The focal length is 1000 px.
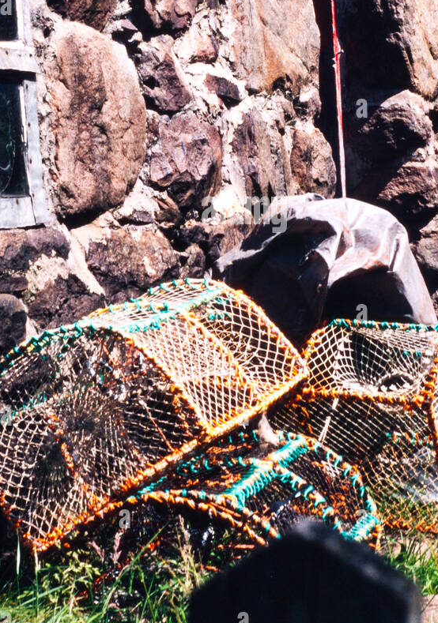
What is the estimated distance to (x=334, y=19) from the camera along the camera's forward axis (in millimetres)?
5007

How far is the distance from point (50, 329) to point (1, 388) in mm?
244

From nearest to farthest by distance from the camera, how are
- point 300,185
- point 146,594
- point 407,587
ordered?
point 407,587
point 146,594
point 300,185

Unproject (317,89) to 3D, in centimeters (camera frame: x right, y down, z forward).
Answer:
(45, -101, 448)

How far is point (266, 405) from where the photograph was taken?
2.87 meters

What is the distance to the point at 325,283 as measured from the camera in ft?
11.0

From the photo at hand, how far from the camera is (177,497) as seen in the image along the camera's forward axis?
8.10 feet

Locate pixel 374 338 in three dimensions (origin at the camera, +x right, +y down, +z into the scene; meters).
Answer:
(0.56, 0.10, 3.55)

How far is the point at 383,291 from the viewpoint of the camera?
11.5 ft

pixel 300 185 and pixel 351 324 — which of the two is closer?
pixel 351 324

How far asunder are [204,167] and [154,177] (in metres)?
0.27

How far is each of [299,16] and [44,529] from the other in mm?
2598

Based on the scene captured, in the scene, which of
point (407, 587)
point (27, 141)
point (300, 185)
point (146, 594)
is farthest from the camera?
point (300, 185)

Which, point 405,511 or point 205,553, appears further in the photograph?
point 405,511

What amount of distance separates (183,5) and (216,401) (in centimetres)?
154

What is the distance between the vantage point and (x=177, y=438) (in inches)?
109

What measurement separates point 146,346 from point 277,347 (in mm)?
591

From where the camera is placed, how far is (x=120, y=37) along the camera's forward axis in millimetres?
3350

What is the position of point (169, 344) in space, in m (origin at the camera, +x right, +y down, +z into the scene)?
(-0.14, 0.10, 2.92)

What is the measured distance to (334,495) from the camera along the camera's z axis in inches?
118

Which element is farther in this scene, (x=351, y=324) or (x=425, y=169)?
(x=425, y=169)

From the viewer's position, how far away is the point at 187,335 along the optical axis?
3034mm

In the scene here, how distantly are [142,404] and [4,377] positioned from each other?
39 cm
